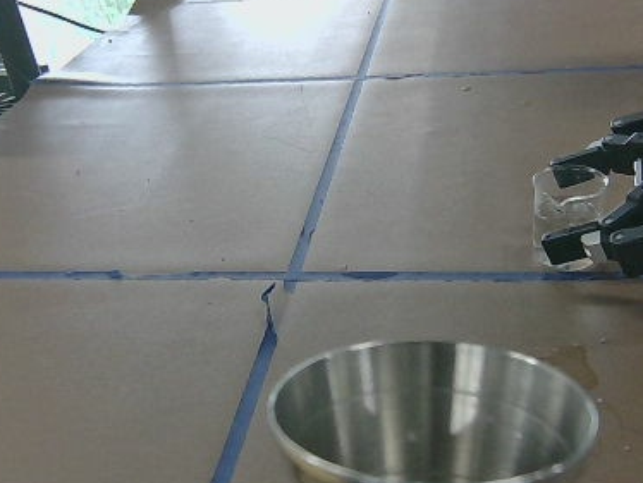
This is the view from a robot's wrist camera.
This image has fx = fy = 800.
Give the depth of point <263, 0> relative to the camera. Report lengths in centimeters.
123.9
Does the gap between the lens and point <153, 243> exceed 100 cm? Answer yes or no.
No
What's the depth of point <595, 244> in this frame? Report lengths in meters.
0.493
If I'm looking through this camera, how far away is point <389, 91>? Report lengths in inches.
34.2
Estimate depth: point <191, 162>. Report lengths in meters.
0.763
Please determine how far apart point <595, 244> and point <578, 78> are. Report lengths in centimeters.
40.9
